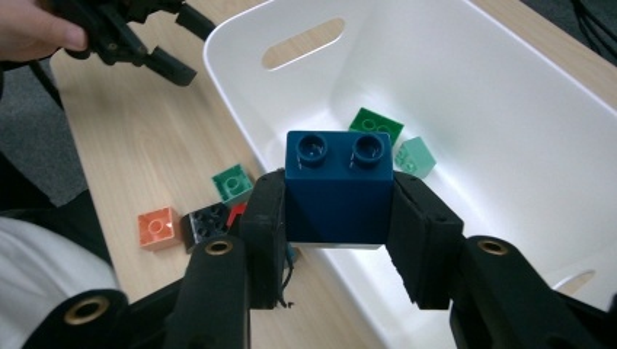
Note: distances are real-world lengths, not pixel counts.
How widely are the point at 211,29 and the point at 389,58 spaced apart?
18.4 cm

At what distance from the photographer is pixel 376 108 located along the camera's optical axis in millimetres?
355

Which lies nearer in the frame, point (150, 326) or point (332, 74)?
point (150, 326)

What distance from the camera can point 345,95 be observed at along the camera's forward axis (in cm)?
35.6

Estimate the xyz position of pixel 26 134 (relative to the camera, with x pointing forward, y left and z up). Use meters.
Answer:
(1.117, 1.000, 0.142)

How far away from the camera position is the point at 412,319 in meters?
0.261

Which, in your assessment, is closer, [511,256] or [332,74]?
[511,256]

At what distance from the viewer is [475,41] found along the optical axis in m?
0.228

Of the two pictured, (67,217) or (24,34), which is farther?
(67,217)

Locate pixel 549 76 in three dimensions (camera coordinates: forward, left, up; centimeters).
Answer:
(19.6, -15.1, 6.1)

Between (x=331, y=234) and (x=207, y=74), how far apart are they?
35.2 cm

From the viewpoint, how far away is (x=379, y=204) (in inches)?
3.77

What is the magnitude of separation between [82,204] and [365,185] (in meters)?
0.442

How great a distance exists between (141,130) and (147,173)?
2.34 inches

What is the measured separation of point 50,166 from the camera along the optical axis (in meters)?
1.058

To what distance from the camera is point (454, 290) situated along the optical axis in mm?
73

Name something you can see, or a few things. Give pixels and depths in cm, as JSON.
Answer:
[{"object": "orange brick", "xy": [157, 226], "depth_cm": 29.3}, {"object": "dark blue brick", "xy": [339, 191], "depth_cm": 9.5}, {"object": "pale mint brick", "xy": [415, 157], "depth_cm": 29.2}, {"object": "green brick", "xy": [376, 124], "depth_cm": 32.5}]

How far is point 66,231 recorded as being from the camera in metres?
0.376
